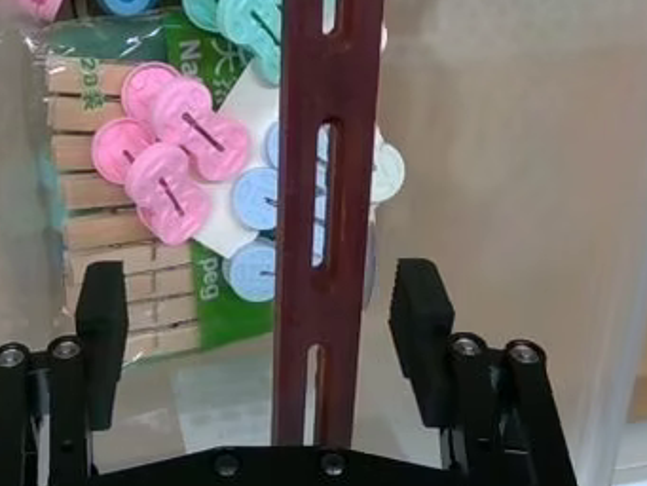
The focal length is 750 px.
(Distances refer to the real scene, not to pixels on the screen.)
A straight line from the spot at column 177, row 25 to the spot at column 401, row 86 would be 10.9 centimetres long.
Of the two, the spot at column 166, row 147 and the spot at column 644, row 479, the one nearest the camera is the spot at column 166, row 147.
Comparing how far the spot at column 401, row 86 and the spot at column 177, row 25 are from the camera, the nearer is the spot at column 177, row 25.
In this image, the depth of the spot at column 76, row 74 is roughly 27.2 centimetres.
The spot at column 194, row 158 appears at a camera distance of 27.6 centimetres.
